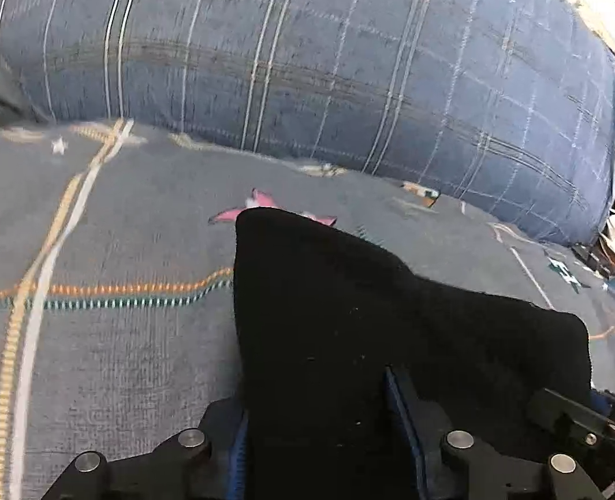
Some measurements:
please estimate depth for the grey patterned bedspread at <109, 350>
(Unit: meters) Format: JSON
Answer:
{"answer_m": 0.141}
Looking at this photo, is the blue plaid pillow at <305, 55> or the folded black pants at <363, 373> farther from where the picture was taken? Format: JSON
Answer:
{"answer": "blue plaid pillow"}
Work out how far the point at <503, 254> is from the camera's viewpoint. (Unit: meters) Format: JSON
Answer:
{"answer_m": 0.378}
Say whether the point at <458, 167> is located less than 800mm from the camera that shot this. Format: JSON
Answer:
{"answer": true}
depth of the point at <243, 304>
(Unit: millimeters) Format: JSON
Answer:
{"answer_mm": 146}
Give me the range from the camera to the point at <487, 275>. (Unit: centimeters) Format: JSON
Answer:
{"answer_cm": 31.8}
